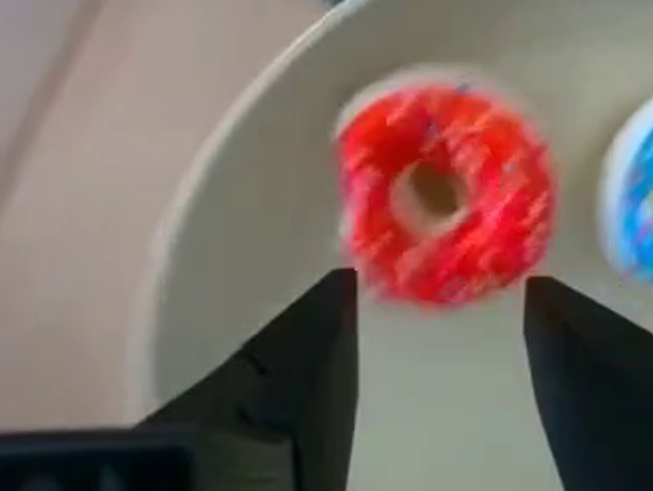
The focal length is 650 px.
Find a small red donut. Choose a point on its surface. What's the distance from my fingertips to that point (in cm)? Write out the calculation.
Where the fingertips would meet: pixel (452, 302), depth: about 11.0 cm
Small red donut: pixel (437, 125), depth: about 12.4 cm
Forward = object depth - fingertip depth = 12.4 - 11.0 = 1.4 cm
Right of the fingertips: about -0.1 cm
Down from the fingertips: about -3.1 cm
Straight-line distance = sqrt(forward^2 + right^2 + down^2) = sqrt(1.4^2 + (-0.1)^2 + (-3.1)^2) = 3.4 cm
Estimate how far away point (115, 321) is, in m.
0.15
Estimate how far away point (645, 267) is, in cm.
14.0
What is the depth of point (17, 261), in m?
0.14
